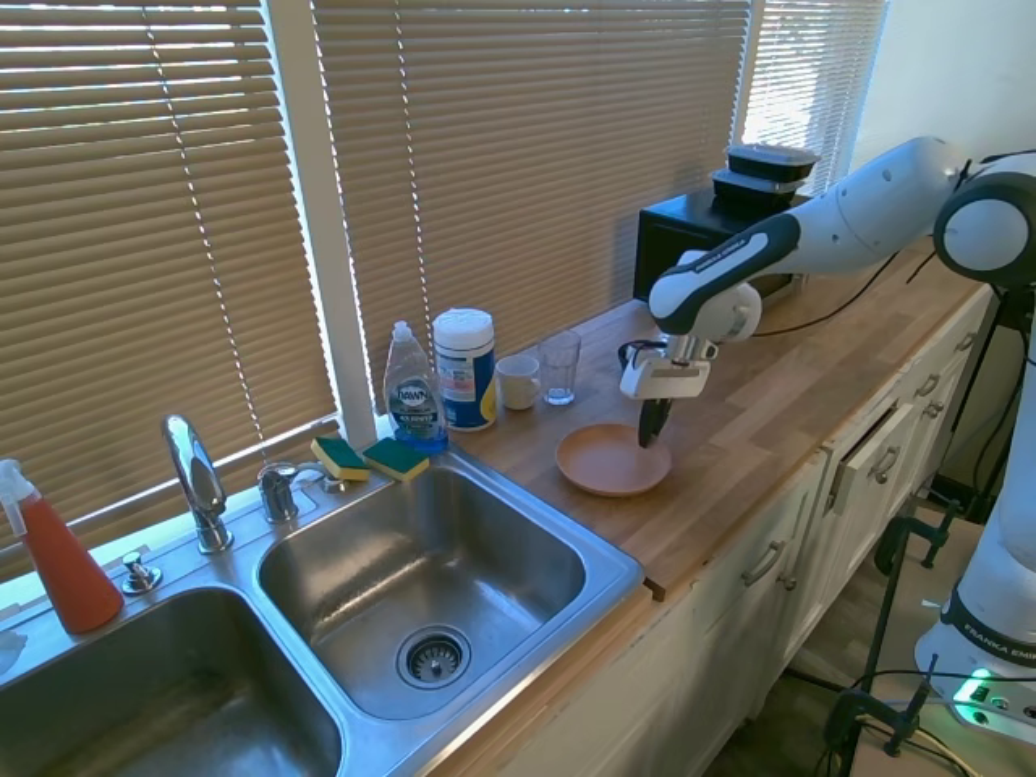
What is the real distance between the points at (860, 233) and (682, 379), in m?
0.419
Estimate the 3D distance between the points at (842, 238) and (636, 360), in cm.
36.1
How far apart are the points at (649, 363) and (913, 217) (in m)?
0.425
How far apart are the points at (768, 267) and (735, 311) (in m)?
0.130
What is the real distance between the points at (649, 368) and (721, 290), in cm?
20.9
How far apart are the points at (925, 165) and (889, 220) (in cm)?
6.4
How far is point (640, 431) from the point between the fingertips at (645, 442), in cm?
2.8
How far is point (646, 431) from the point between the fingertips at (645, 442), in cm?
3.5
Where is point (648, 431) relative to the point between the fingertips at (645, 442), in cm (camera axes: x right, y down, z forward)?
0.0, -2.2, -2.8
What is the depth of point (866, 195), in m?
0.736
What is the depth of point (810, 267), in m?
0.817
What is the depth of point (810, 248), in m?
0.795
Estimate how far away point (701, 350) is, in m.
1.085
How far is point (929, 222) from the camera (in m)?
0.723
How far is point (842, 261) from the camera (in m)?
0.795
